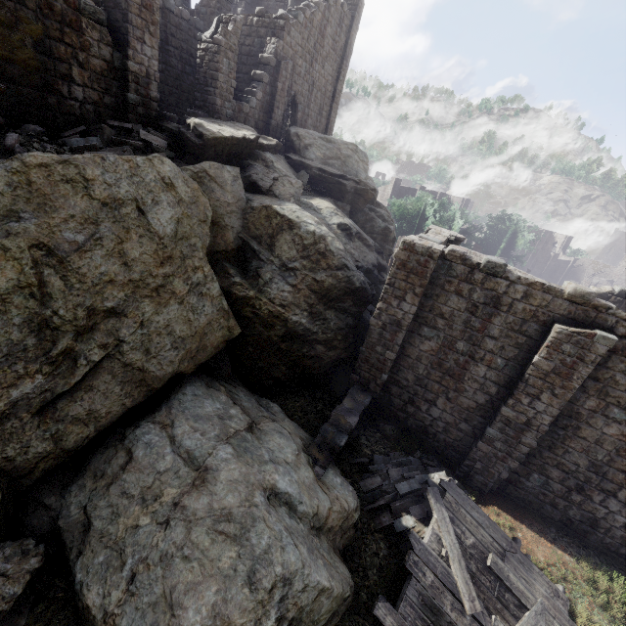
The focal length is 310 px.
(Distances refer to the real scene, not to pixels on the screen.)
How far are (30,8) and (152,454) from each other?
12402 mm

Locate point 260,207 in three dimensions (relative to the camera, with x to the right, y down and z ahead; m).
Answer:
(-1.94, -3.90, 11.60)

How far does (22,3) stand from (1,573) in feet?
43.8

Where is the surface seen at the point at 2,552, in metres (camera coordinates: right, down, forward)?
(-5.48, 4.22, 5.52)

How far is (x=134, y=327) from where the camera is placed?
8.03m

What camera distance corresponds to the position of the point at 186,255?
9289mm

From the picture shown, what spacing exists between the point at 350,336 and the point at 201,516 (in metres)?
8.25

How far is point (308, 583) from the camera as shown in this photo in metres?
5.86

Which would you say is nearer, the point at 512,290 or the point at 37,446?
the point at 37,446

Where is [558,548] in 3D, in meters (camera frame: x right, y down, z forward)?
(7.88, 7.57, 10.07)

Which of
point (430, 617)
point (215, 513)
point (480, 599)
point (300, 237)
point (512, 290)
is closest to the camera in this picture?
point (215, 513)

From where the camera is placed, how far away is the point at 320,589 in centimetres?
599

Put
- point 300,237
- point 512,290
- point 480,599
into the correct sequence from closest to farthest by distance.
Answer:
1. point 480,599
2. point 512,290
3. point 300,237

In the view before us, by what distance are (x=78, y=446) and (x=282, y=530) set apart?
16.4 feet

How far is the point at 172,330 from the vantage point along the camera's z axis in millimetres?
8805

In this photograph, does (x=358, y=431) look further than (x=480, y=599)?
Yes

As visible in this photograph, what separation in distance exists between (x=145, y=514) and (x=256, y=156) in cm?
1494

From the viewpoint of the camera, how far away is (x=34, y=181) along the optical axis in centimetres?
670

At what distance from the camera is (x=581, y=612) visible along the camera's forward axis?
8.41 meters

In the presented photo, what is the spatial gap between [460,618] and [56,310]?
36.9 ft

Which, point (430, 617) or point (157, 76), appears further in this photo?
point (157, 76)

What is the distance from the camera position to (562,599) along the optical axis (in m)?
8.20

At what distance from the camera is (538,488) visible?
1080 centimetres
